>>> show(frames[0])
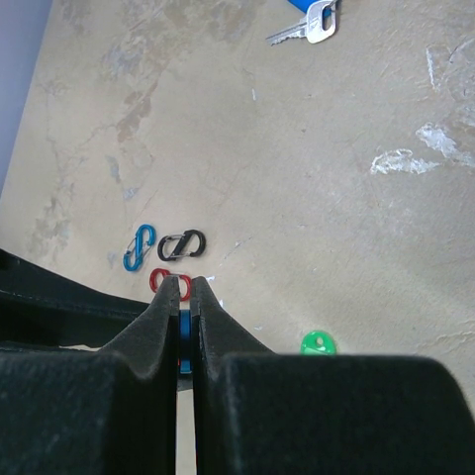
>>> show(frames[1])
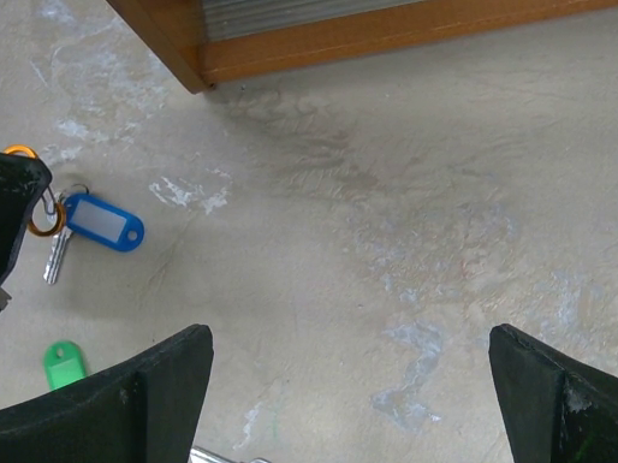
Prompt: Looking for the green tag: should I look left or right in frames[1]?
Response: left

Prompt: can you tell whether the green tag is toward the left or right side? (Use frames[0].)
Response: right

